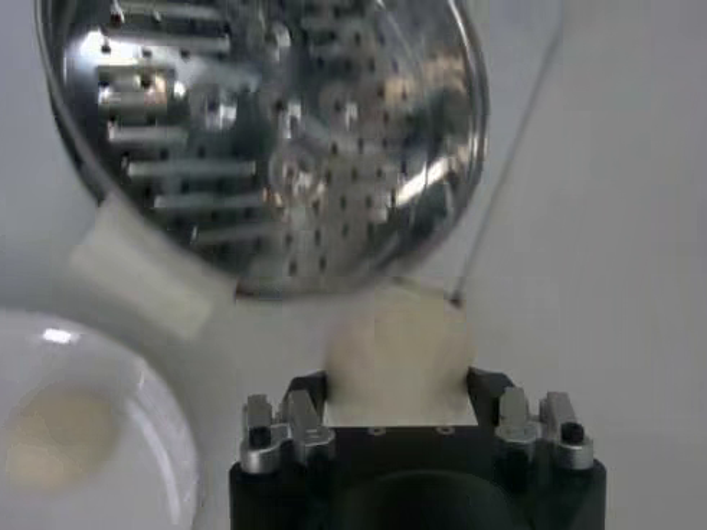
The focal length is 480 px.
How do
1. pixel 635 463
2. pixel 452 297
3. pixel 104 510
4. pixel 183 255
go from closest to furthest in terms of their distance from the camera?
pixel 183 255 < pixel 104 510 < pixel 452 297 < pixel 635 463

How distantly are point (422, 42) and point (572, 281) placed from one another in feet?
1.46

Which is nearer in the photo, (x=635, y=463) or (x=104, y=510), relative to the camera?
(x=104, y=510)

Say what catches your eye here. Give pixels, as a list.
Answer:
- baozi [396, 353]

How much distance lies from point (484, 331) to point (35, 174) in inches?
20.27

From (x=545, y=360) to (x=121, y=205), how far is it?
582 mm

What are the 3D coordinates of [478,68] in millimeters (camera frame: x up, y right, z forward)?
(158, 101, 379)

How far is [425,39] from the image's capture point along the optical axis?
0.41 metres

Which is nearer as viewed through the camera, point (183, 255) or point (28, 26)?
point (183, 255)

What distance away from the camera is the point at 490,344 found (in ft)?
2.03

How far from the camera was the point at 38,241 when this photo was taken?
1.384ft

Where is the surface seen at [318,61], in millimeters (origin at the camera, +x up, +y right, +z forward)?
(165, -27, 389)

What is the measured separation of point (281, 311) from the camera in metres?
0.51

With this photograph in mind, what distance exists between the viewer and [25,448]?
0.40 metres

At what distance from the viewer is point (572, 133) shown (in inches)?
27.15

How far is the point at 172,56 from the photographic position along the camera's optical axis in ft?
1.11

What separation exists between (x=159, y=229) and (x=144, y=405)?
22.7cm

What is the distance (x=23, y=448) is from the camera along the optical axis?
0.40 meters
